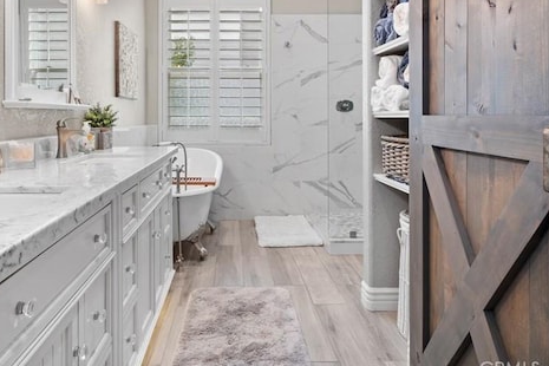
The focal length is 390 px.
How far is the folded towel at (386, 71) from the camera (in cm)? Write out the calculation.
Endpoints: (388, 55), (388, 86)
Physical span ≈ 17.0 cm
Span in the image = 86 - 55 = 31 px
Distance = focal length × physical span / span in the image = 390 × 17.0 / 31 = 213.9 cm
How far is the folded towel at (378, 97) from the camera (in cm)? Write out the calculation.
Endpoints: (377, 86), (376, 112)
Physical span ≈ 14.9 cm
Span in the image = √((377 - 376)² + (112 - 86)²) = 26 px
Distance = focal length × physical span / span in the image = 390 × 14.9 / 26 = 223.5 cm
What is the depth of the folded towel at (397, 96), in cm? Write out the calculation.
Endpoints: (395, 84), (395, 111)
Physical span ≈ 13.8 cm
Span in the image = 111 - 84 = 27 px
Distance = focal length × physical span / span in the image = 390 × 13.8 / 27 = 199.3 cm
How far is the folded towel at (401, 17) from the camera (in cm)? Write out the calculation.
Endpoints: (400, 2), (400, 36)
Physical span ≈ 16.8 cm
Span in the image = 36 - 2 = 34 px
Distance = focal length × physical span / span in the image = 390 × 16.8 / 34 = 192.7 cm
